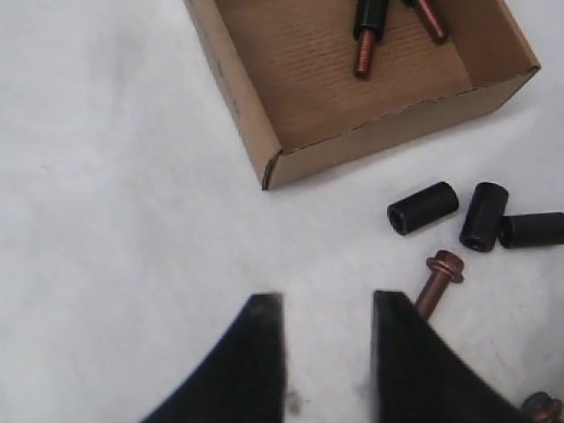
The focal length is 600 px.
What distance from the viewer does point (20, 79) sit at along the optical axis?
1.017ft

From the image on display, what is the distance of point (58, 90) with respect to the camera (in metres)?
0.311

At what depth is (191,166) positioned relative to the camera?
1.008 ft

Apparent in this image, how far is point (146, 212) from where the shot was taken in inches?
11.71

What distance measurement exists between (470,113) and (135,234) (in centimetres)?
18.6

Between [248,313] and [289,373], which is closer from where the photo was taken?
[248,313]

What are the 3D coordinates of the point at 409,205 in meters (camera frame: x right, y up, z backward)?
(0.064, 0.003, -0.296)

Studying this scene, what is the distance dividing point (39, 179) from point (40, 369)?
0.087 metres

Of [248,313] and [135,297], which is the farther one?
[135,297]

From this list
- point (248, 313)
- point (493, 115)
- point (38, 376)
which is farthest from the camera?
point (493, 115)

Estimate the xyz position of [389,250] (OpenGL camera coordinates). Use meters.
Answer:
(0.056, -0.020, -0.307)

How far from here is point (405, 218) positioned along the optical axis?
0.295 metres

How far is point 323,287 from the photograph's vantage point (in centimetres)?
29.7

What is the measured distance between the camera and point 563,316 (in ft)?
1.014

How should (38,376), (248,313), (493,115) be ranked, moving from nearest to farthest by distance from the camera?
(248,313), (38,376), (493,115)

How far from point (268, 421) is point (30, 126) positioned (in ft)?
0.819

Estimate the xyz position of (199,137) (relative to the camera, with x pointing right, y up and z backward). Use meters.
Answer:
(-0.043, 0.039, -0.313)

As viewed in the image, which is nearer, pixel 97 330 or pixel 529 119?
pixel 97 330

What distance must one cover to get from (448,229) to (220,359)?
243 mm

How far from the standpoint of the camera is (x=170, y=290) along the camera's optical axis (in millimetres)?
288

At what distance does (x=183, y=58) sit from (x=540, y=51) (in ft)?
0.706

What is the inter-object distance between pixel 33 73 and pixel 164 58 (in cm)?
6.5

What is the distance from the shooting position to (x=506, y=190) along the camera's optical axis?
30.7 centimetres
